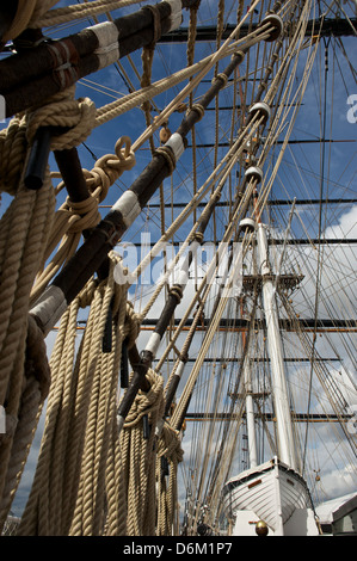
Query: i need the depth for the wooden spar seen at (119, 219)
Result: 11.2 ft.
Query: Please report the distance between the lens and the spot at (93, 178).
Result: 10.3 ft.
Query: The spot at (87, 350): more than 30 ft from the lens or not?
Result: Nope.
Query: From this vantage point, how far off is the spot at (53, 429)?
Result: 9.6 ft.
Query: Could you estimate how far the spot at (100, 57) is from the camera?
Result: 9.8 ft.
Query: What distance is there between the spot at (87, 350) and the wooden spar seen at (119, 219)?
Result: 2.6 ft.
Query: If you measured straight from the spot at (93, 178) to the spot at (53, 429) with a ruler, what would you get?
Result: 4.4 ft.
